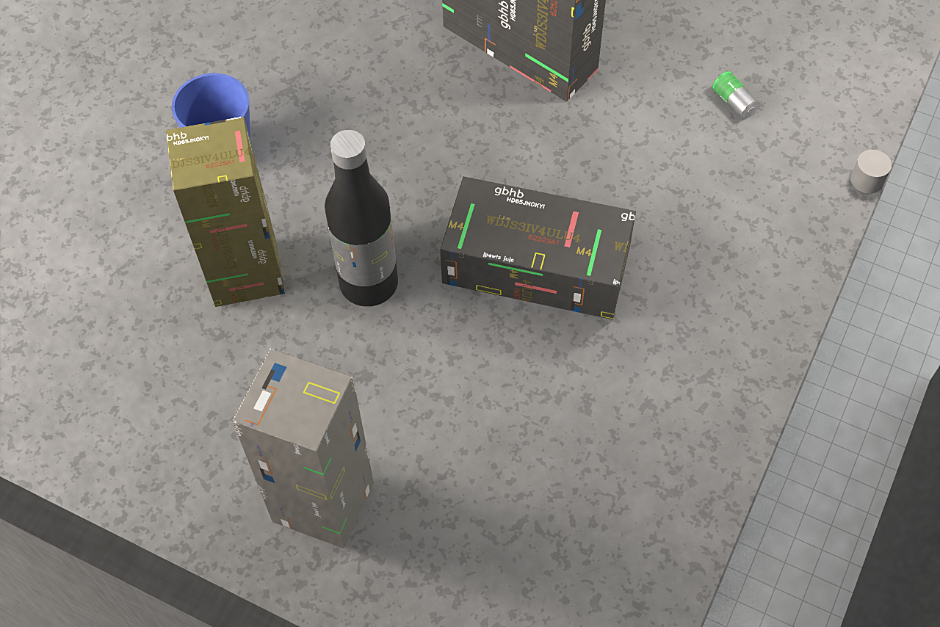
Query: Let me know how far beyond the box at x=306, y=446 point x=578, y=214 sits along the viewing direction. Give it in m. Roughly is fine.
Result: roughly 0.3 metres
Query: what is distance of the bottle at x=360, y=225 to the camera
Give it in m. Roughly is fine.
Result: roughly 1.2 metres
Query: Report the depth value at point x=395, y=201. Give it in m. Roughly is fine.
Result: roughly 1.4 metres
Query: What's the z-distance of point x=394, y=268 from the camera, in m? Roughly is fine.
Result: roughly 1.3 metres
